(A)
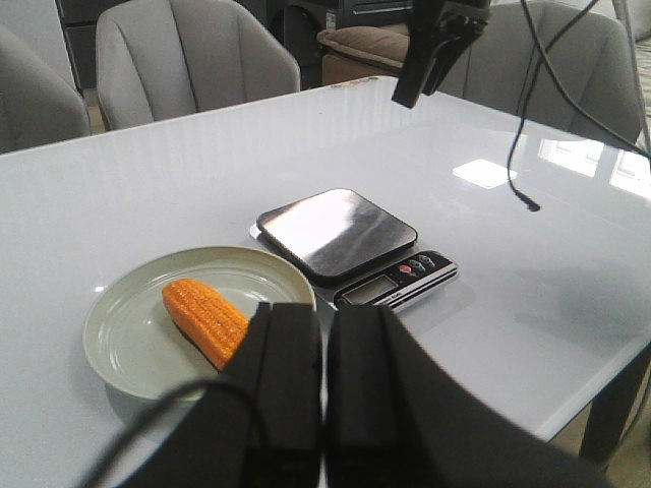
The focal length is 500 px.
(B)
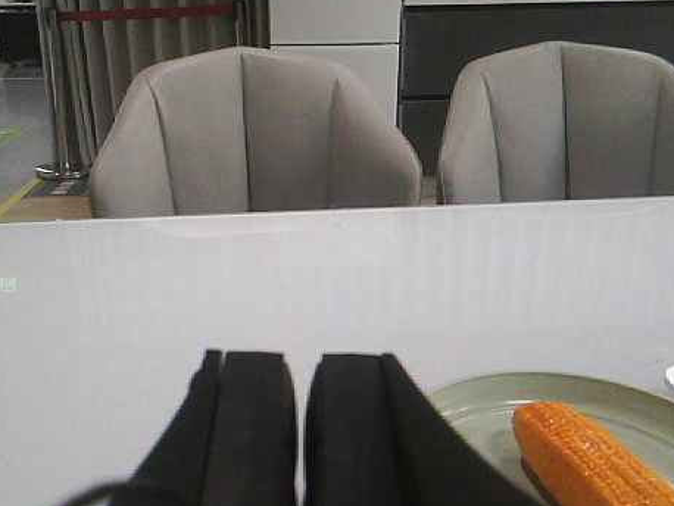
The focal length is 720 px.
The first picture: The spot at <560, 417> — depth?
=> About 0.390 m
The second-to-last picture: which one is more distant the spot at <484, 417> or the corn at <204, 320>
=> The corn at <204, 320>
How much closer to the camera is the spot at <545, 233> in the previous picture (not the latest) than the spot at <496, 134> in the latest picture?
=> 0.573 m
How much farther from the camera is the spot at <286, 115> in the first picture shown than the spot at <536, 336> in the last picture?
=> 0.372 m
